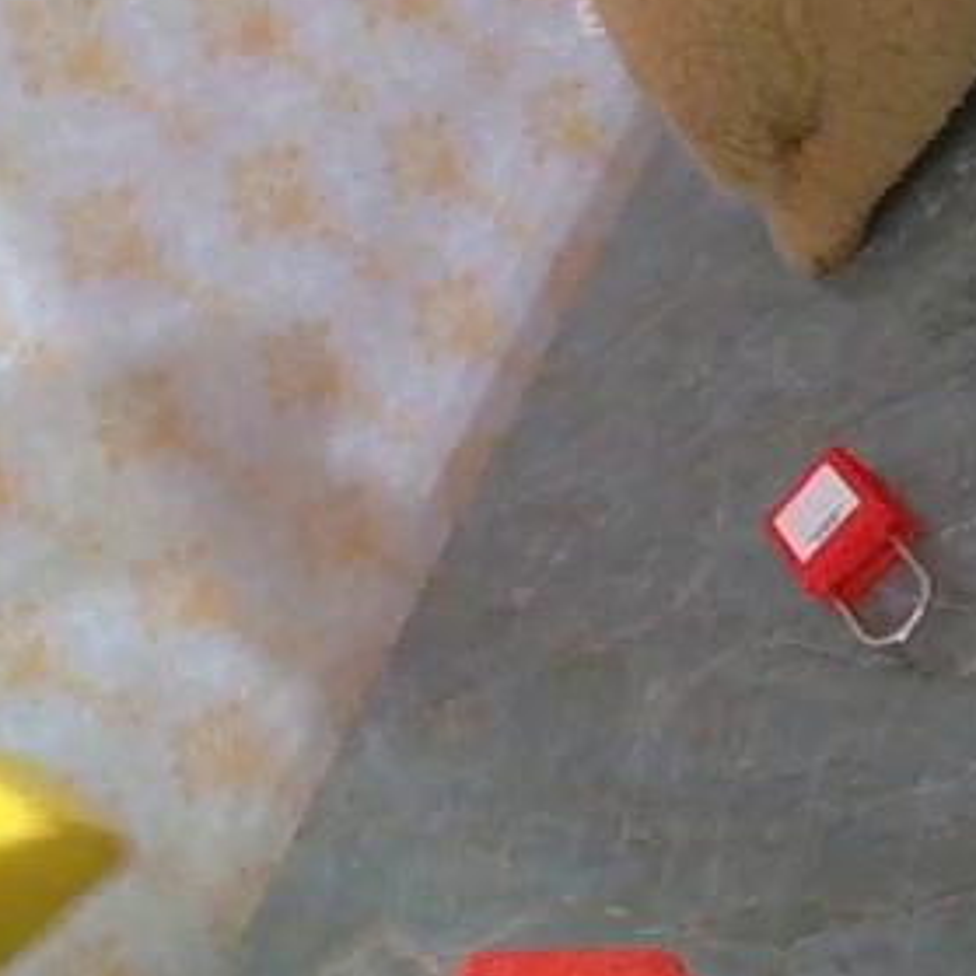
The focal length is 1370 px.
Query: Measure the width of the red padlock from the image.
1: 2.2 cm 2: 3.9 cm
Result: 2
